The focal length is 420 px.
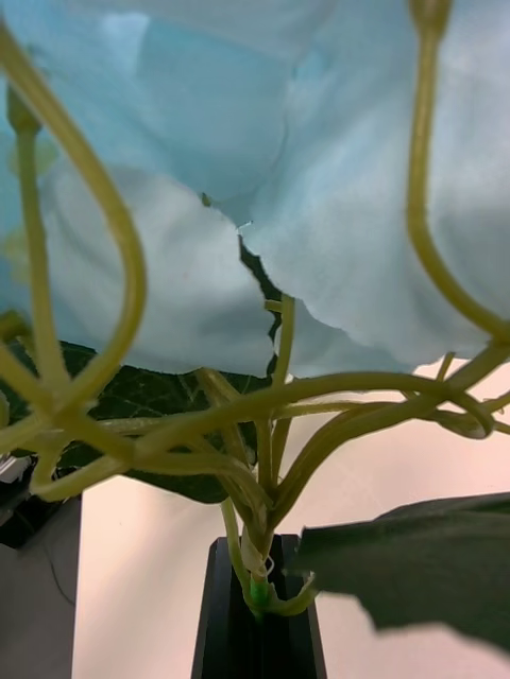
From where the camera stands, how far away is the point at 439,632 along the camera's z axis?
12.67 inches

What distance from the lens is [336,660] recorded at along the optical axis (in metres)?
0.35

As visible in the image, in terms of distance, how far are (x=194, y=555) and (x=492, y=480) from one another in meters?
0.36

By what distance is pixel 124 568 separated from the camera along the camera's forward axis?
1.921 feet

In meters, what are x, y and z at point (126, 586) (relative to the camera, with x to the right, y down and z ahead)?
(-0.166, 0.333, 0.560)

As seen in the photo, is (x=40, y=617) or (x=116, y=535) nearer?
(x=116, y=535)

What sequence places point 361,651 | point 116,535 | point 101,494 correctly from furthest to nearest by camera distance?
point 101,494 → point 116,535 → point 361,651

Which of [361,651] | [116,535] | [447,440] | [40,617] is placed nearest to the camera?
[361,651]

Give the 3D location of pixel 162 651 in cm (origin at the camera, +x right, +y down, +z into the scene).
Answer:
(-9.7, 34.6, 45.9)

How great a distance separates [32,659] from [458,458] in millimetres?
2036

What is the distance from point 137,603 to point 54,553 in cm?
188.7

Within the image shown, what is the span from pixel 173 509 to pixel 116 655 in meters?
0.18

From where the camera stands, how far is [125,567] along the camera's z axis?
0.59m

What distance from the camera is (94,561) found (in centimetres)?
63.8

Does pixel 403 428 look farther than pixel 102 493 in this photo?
No

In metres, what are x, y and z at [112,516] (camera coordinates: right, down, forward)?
(-0.229, 0.292, 0.691)

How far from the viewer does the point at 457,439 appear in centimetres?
42.1

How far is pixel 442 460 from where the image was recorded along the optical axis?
0.41 m

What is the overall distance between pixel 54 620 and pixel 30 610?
0.734 ft

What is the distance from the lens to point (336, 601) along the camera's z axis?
38.5 centimetres

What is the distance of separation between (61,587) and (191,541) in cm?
174.5

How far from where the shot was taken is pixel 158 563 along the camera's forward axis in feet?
1.81

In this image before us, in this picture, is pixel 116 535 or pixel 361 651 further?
pixel 116 535
